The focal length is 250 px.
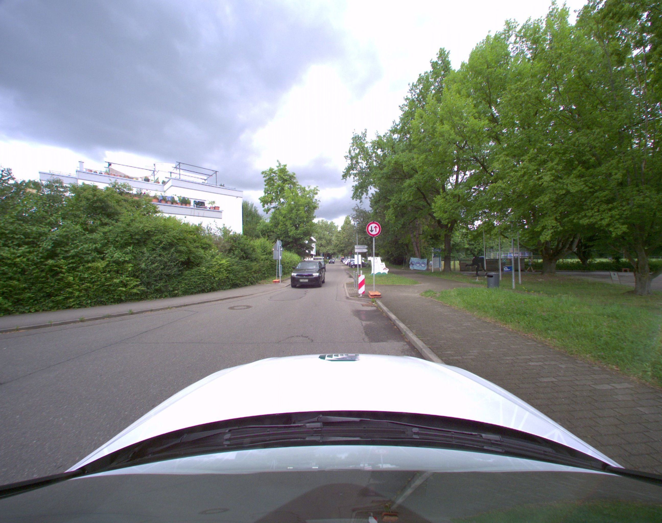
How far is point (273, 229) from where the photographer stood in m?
32.9

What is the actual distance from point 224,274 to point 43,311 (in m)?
6.39

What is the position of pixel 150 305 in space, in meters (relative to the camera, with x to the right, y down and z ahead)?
(-6.32, 1.52, 8.46)

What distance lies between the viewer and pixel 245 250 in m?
14.9

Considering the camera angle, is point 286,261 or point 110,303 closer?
point 110,303

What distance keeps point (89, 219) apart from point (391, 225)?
870 inches

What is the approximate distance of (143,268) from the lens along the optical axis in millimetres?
9267

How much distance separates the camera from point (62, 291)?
7.59 m

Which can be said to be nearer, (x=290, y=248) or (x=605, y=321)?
(x=605, y=321)

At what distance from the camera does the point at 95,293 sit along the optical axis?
322 inches

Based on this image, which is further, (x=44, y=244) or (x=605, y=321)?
(x=44, y=244)

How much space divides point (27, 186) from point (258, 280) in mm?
10596

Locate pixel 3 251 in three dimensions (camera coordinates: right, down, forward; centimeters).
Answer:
(-906, -22, 676)

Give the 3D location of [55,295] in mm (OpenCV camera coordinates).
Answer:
(-8536, 1072, 7546)

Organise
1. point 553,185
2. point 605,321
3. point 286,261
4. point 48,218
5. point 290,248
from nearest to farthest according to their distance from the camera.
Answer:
point 605,321 → point 48,218 → point 553,185 → point 286,261 → point 290,248

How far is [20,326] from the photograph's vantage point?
5.79 meters

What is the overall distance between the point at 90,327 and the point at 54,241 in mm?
3505

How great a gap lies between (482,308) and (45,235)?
1264 cm

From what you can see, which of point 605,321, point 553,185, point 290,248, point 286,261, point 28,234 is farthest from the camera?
point 290,248

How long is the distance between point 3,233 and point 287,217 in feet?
88.7

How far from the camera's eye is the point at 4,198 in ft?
26.0

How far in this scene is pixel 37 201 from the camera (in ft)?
25.9

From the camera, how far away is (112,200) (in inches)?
385
